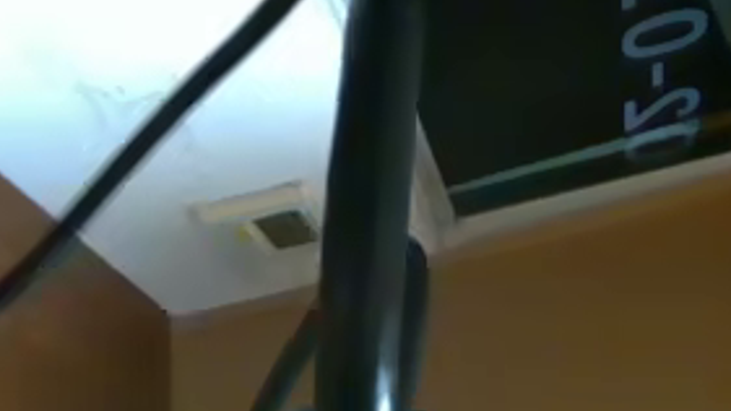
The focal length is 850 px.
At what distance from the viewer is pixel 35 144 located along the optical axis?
0.799 meters

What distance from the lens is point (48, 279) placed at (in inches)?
34.34

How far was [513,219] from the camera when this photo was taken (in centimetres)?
108.9

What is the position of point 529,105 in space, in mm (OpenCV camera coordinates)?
(188, -115, 962)

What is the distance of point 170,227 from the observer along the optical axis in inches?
37.58

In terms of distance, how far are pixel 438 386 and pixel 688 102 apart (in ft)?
1.465

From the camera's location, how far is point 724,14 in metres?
0.866

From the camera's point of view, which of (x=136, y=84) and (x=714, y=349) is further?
(x=714, y=349)

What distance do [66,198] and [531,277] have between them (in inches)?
21.41

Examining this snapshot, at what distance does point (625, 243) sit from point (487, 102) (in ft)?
0.807

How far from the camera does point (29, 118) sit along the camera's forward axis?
76.4 cm

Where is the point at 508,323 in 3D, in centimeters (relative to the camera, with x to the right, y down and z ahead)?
(17.1, 14.0, 101.5)

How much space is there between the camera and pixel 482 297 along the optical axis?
104.2cm

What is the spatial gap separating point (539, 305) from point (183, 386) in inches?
18.41

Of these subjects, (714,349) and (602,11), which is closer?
(602,11)

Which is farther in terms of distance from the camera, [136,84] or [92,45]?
[136,84]

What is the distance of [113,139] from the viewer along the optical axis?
0.807 meters
